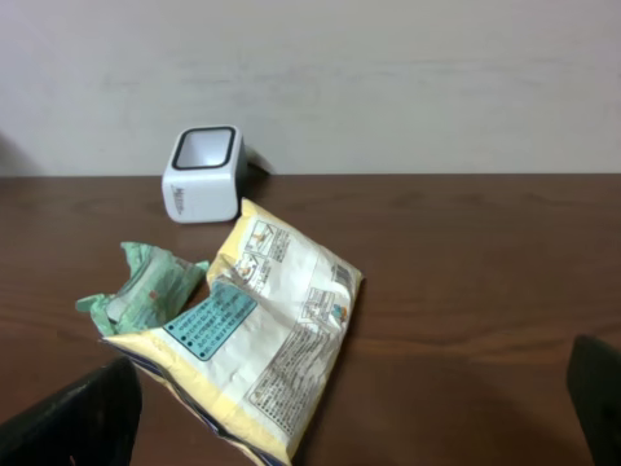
Prompt: Can you tell how far the point at column 93, row 422 is from the camera? (in inches) No need to be exact.
Response: Around 3 inches.

Prompt: Where along the depth axis is the point at column 359, row 304, counting from the camera? (in inches) No need to be exact.
Response: Around 14 inches.

Prompt: Looking at this photo, what's the depth of the plain pale wall at column 476, row 78? (in inches) No need to be exact. If it isn't there, say "missing".
Response: Around 20 inches.

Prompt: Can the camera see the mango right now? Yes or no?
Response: No.

